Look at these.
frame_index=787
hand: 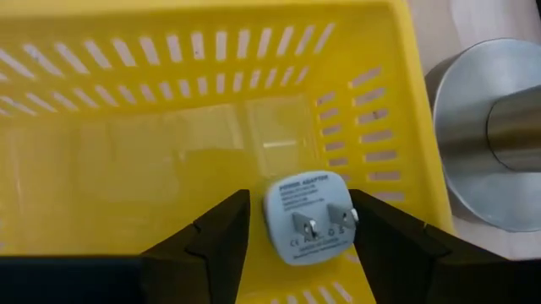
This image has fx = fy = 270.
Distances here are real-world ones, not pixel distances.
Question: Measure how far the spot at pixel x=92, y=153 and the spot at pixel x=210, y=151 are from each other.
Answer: 0.044 meters

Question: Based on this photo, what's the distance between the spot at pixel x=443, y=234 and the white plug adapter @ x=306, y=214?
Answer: 0.035 meters

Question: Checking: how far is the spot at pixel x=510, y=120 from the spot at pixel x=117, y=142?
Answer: 0.156 meters

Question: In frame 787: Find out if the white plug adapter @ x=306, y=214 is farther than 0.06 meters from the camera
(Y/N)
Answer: Y

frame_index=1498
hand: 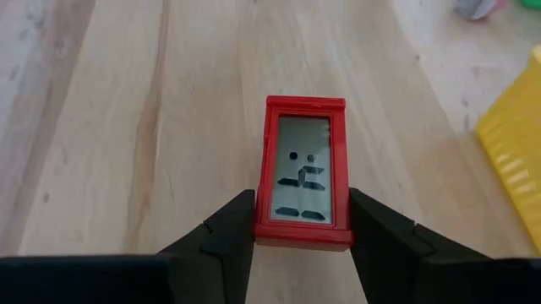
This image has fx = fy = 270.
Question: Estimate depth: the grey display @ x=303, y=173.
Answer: 0.103 meters

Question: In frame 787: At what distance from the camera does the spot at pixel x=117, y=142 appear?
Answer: 0.105 meters

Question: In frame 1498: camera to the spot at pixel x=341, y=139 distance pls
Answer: 0.109 meters

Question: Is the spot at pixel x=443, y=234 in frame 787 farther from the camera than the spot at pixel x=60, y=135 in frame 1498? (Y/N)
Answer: N

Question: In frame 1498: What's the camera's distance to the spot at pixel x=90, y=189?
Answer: 0.120 meters

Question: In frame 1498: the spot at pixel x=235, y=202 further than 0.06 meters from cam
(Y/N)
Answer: Y

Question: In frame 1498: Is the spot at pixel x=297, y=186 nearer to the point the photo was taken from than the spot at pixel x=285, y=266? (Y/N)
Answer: Y

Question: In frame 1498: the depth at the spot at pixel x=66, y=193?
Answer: 0.118 meters

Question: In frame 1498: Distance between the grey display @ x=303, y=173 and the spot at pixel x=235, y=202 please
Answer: 0.028 meters

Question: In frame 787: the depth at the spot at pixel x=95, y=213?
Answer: 0.101 meters

